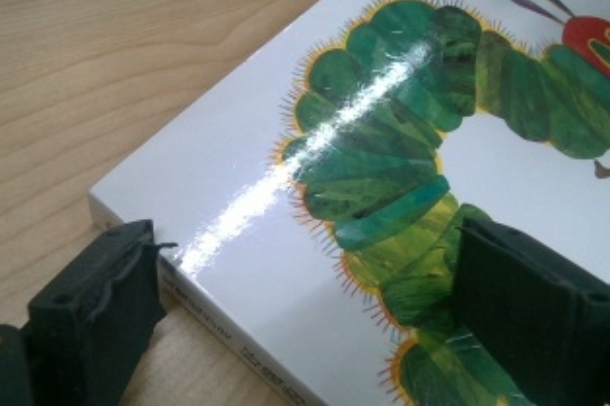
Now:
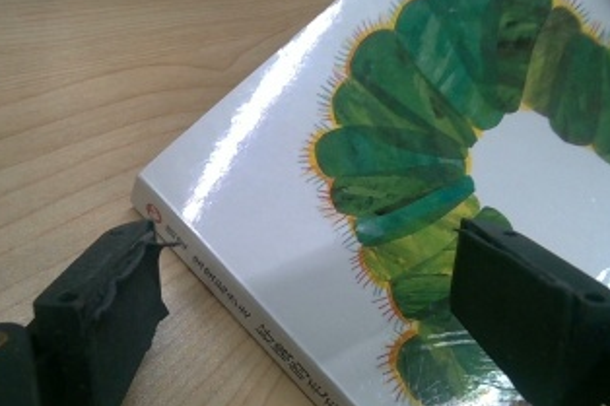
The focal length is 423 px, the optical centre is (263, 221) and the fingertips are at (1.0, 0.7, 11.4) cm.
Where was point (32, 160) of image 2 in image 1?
[8, 155]
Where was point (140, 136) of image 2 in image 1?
[125, 122]
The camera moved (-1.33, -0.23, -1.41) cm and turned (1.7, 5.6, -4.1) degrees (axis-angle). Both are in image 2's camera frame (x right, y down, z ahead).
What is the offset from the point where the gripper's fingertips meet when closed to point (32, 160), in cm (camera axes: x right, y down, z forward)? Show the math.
Same point in image 1: (8, 155)
Lens distortion: small
Without the rotation = (8, 155) rotated by (-1.7, -5.6, 4.1) degrees = (-45, 143)
Parallax in x = -45 − 32 = -77 px
Pixels from centre = -45 − 263 = -308 px
Depth = (focal length × move right − pixels from centre × move ahead) ÷ parallax = (423 × (-1.33) − (-308) × (-1.41)) ÷ (-77) = (-562.59 − 434.28) ÷ (-77) = -996.87 ÷ (-77) = 12.9 cm
Right of the camera = (x − centre x) × depth ÷ focal length = (32 − 263) × 12.9 ÷ 423 = -7.0 cm
Down from the camera = (y − centre y) × depth ÷ focal length = (160 − 221) × 12.9 ÷ 423 = -1.9 cm
Offset = (right, down, depth) − fingertips = (-7.0, -1.9, 12.9) − (1.0, 0.7, 11.4) = (-8.0, -2.6, 1.5) cm
Between the fingers? no
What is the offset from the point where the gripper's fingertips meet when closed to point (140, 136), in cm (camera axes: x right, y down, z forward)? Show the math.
Same point in image 1: (125, 122)
Lens distortion: small
Without the rotation = (125, 122) rotated by (-1.7, -5.6, 4.1) degrees = (86, 120)
Parallax in x = 86 − 140 = -54 px
Pixels from centre = 86 − 263 = -177 px
Depth = (focal length × move right − pixels from centre × move ahead) ÷ parallax = (423 × (-1.33) − (-177) × (-1.41)) ÷ (-54) = (-562.59 − 249.57) ÷ (-54) = -812.16 ÷ (-54) = 15.0 cm
Right of the camera = (x − centre x) × depth ÷ focal length = (140 − 263) × 15.0 ÷ 423 = -4.4 cm
Down from the camera = (y − centre y) × depth ÷ focal length = (136 − 221) × 15.0 ÷ 423 = -3.0 cm
Offset = (right, down, depth) − fingertips = (-4.4, -3.0, 15.0) − (1.0, 0.7, 11.4) = (-5.4, -3.7, 3.6) cm
Between the fingers? no
